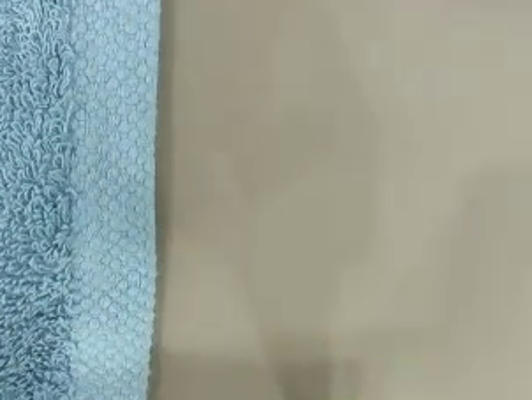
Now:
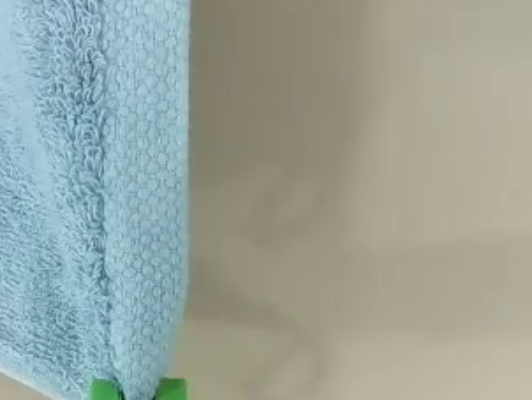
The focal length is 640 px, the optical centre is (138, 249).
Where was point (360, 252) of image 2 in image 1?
[337, 352]
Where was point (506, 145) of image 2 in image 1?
[529, 201]
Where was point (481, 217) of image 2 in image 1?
[495, 295]
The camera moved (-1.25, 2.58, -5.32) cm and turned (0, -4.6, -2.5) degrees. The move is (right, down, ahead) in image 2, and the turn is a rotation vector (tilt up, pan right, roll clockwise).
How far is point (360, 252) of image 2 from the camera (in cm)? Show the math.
Same point in image 1: (337, 352)
Lens distortion: too large to triangulate
Depth: about 19.5 cm
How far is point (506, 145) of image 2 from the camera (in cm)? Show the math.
Same point in image 1: (529, 201)
Lens distortion: too large to triangulate
Depth: about 17.7 cm
